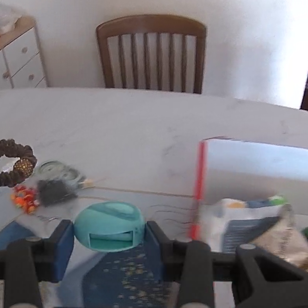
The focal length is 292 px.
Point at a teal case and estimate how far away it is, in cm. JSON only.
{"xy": [108, 227], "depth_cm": 13.5}
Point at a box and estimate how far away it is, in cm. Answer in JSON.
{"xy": [199, 190], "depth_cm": 26.8}
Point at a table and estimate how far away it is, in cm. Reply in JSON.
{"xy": [117, 127], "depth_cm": 54.3}
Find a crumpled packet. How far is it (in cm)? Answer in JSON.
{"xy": [246, 225], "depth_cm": 29.3}
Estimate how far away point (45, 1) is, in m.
1.158
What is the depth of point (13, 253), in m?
0.086
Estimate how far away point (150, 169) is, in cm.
45.0
